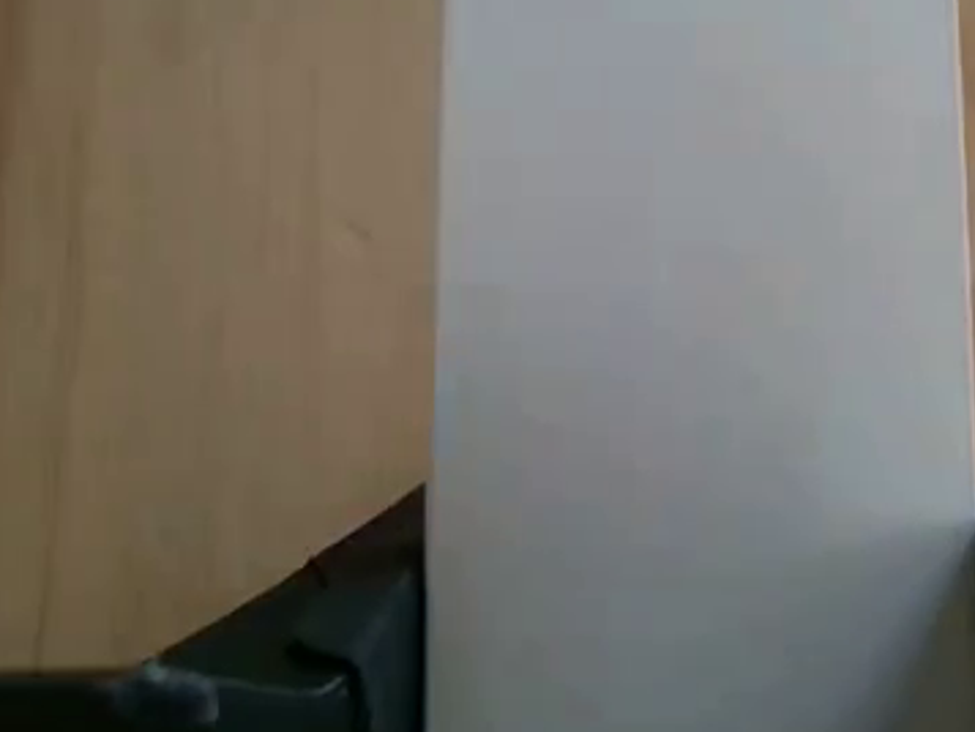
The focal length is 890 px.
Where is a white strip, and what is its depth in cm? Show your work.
Pixel: (708, 512)
Edges: (441, 338), (968, 338)
Span in pixels = 968 − 441 = 527 px
Actual span ≈ 4.6 cm
Depth = focal length × actual span / span in pixels = 890 × 4.6 / 527 = 7.8 cm
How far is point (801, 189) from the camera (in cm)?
7.8
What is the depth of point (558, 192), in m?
0.078
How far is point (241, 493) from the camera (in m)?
0.109
